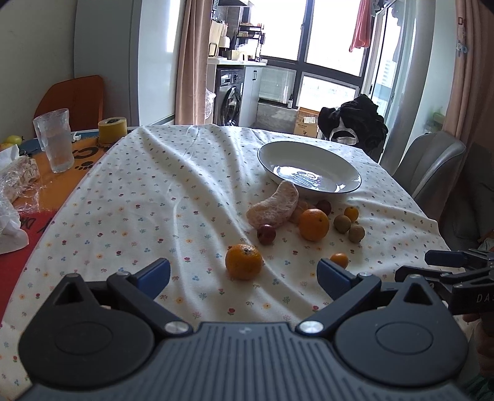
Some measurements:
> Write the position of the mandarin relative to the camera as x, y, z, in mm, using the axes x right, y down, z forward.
(0, 58, 234)
